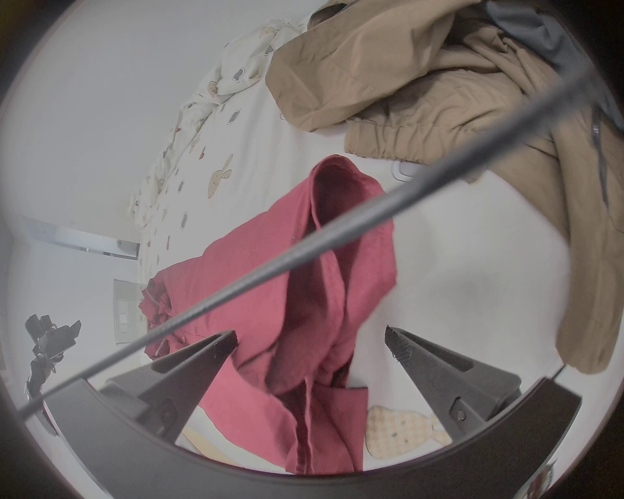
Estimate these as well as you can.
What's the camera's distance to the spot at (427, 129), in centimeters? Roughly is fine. 8
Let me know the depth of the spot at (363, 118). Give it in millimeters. 109
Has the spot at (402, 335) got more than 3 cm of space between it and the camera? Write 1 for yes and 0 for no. 1
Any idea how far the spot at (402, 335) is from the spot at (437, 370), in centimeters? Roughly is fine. 3
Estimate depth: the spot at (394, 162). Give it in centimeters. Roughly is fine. 10
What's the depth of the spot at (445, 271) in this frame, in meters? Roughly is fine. 0.08
